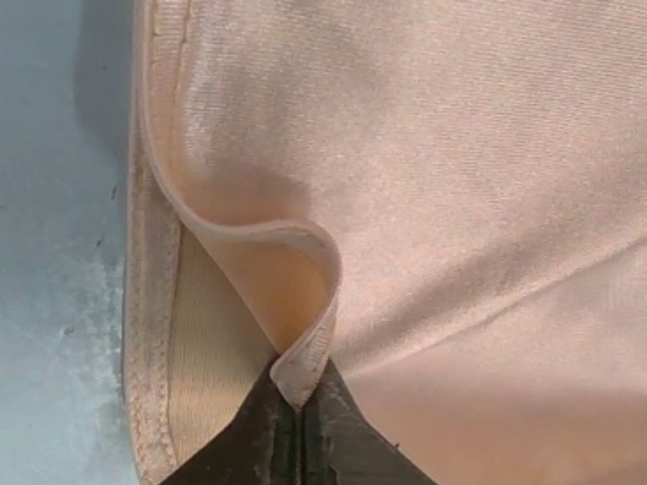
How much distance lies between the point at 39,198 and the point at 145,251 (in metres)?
0.02

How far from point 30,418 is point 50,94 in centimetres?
7.0

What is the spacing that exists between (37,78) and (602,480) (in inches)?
7.93

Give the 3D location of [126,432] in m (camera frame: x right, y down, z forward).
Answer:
(-0.040, 0.038, 0.150)

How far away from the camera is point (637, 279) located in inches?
6.39

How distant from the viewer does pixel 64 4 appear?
88mm

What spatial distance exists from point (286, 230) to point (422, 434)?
83 mm

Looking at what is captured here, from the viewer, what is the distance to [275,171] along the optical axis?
4.47 inches

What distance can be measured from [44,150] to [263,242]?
0.04 meters

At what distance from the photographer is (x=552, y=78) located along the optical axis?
0.12 metres

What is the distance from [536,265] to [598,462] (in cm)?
10.3

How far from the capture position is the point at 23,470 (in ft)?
0.49

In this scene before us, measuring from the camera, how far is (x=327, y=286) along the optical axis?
0.13 m

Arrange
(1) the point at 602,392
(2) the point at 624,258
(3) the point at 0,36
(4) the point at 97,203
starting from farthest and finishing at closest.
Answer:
(1) the point at 602,392 > (2) the point at 624,258 > (4) the point at 97,203 > (3) the point at 0,36

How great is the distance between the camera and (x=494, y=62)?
11.3cm

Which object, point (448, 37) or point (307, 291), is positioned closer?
point (448, 37)

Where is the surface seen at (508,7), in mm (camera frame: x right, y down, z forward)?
(26, -32, 107)

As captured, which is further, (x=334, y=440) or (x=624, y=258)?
(x=624, y=258)

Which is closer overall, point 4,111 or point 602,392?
point 4,111

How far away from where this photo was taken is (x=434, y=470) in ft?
0.62

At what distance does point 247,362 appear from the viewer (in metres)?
0.14

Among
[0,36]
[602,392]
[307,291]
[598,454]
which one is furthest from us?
[598,454]

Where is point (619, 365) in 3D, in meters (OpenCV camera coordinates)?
(0.074, 0.031, 0.189)
